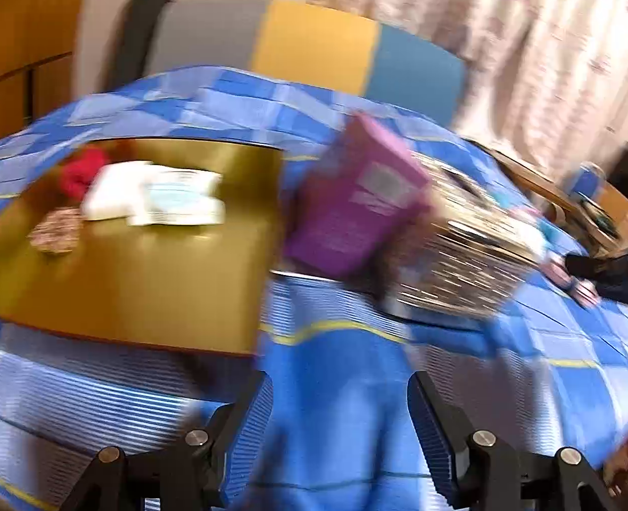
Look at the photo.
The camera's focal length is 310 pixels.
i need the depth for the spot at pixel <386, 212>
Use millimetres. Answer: The depth is 223 mm.
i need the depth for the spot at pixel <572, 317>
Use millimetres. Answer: The depth is 350 mm.
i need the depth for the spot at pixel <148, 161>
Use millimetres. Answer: The depth is 336 mm.
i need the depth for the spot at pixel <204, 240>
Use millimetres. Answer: The depth is 275 mm.
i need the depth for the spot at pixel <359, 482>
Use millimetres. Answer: The depth is 141 mm.
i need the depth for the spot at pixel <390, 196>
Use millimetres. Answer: The depth is 214 mm.
